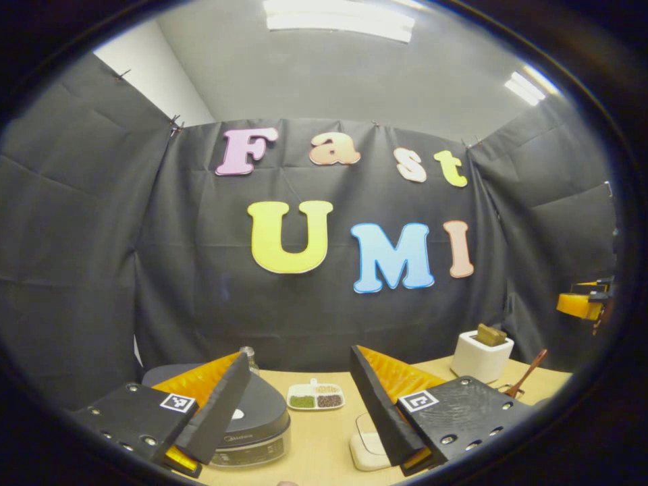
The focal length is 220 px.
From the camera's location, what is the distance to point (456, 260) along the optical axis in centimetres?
89.4

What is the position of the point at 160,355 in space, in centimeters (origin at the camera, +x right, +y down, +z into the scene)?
(-68.7, 55.7, 60.8)

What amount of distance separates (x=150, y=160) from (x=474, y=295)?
1822 millimetres

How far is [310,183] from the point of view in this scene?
3.023ft

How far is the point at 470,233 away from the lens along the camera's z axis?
3.042 ft

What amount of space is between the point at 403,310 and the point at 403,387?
0.842m

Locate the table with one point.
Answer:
(319, 445)

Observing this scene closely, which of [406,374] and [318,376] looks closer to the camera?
[406,374]

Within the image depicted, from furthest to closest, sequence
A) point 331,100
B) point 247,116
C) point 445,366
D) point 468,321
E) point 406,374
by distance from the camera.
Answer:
point 247,116 → point 331,100 → point 468,321 → point 445,366 → point 406,374

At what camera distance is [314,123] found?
3.291 feet

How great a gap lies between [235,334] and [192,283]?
0.292 meters

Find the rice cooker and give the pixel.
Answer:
(248,422)

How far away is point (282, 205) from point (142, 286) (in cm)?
74.1

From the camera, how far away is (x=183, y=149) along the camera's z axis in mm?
875

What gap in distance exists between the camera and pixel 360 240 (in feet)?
2.856

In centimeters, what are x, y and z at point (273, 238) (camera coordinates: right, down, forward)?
(-19.8, -2.0, 83.7)

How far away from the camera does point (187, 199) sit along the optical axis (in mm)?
823

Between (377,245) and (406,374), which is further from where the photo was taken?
(377,245)

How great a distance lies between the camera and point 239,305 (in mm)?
756
